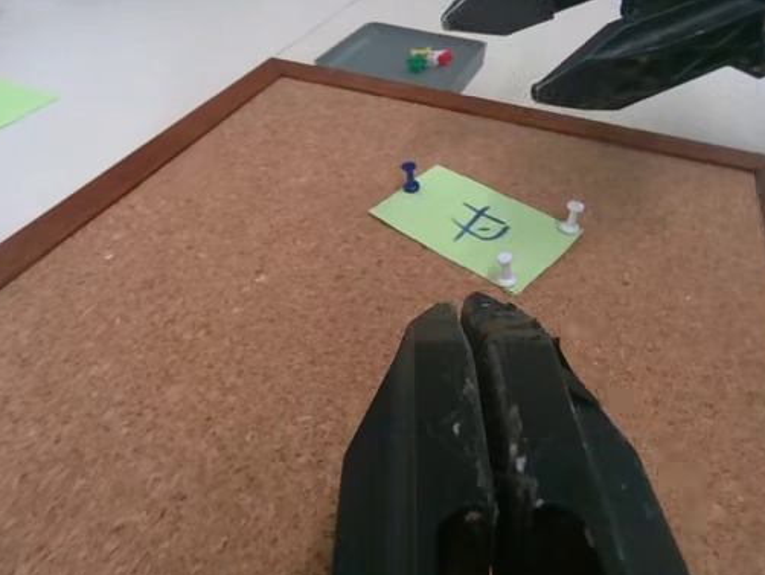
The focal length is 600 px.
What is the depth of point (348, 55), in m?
0.399
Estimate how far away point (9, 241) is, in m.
0.221
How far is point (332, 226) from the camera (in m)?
0.240
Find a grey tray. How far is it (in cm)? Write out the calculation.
Location: (400, 52)
Endpoints: (338, 42), (480, 68)
Size in pixels = √((480 − 338)² + (68 − 42)²) = 144 px
Physical size ≈ 9.9 cm
Depth = focal length × physical size ÷ size in pixels = 600 × 9.9 ÷ 144 = 41.2 cm
